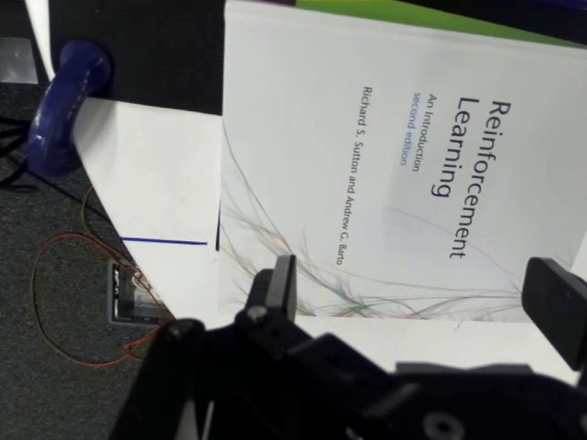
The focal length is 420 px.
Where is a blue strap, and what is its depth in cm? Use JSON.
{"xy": [57, 123], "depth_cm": 26.1}
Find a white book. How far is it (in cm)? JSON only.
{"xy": [419, 176], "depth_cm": 24.6}
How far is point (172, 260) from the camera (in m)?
0.341
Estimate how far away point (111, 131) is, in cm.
29.6
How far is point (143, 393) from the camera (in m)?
0.085
